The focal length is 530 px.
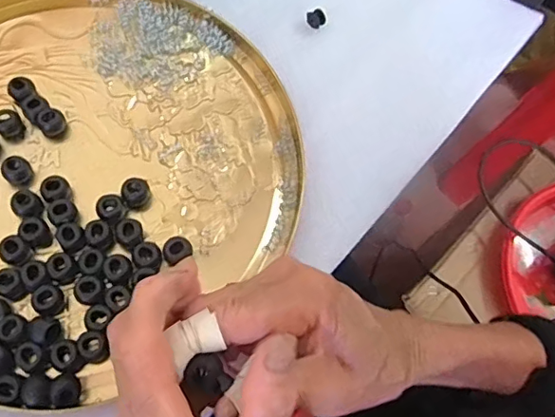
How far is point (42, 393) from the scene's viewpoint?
278 mm

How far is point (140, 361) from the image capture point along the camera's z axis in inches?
8.23

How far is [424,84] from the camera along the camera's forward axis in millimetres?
402

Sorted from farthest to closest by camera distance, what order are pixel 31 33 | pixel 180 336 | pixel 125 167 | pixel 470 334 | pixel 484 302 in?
pixel 484 302
pixel 31 33
pixel 125 167
pixel 470 334
pixel 180 336

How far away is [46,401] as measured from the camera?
0.277m

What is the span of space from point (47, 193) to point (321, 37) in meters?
0.228

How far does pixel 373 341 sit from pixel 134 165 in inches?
7.44

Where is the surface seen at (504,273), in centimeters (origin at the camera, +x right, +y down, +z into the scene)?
(26.3, 7.5, 63.9)

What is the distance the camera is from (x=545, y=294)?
0.639 meters

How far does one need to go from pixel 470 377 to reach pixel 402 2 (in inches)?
11.07

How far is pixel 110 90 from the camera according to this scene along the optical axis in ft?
1.193

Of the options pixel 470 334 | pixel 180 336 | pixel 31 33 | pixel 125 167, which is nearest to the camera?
pixel 180 336

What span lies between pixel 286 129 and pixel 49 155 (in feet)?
0.522

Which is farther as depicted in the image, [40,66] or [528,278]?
[528,278]

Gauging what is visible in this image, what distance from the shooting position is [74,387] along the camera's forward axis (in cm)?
28.1

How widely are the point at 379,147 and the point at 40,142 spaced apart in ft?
0.767

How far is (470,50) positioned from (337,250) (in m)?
0.194

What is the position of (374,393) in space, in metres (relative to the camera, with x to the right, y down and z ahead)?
(0.044, 0.085, 0.249)

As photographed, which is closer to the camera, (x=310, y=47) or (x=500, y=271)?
(x=310, y=47)

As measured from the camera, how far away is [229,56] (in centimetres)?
38.5

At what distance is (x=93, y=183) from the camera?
1.102 feet

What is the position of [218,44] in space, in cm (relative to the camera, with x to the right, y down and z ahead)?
(-4.4, -12.1, 38.5)

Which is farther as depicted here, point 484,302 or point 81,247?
point 484,302
